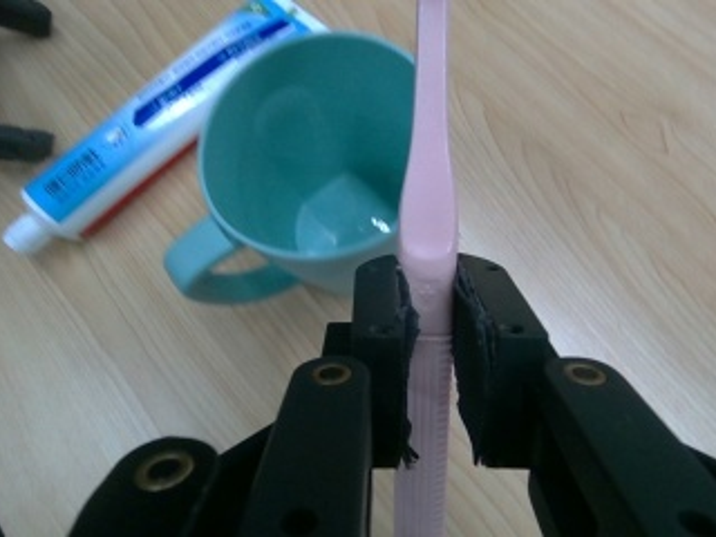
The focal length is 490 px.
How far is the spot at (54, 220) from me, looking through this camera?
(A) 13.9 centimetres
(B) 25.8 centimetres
(B) 25.8 centimetres
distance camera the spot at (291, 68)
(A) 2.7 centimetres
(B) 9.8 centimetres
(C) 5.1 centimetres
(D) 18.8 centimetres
(D) 18.8 centimetres
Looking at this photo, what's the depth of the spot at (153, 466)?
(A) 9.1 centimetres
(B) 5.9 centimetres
(B) 5.9 centimetres
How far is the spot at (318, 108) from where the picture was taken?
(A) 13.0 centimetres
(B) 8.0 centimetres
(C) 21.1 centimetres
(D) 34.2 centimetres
(C) 21.1 centimetres
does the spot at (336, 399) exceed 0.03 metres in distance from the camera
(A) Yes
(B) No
(A) Yes
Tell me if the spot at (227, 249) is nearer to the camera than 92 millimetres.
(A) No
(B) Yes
(A) No
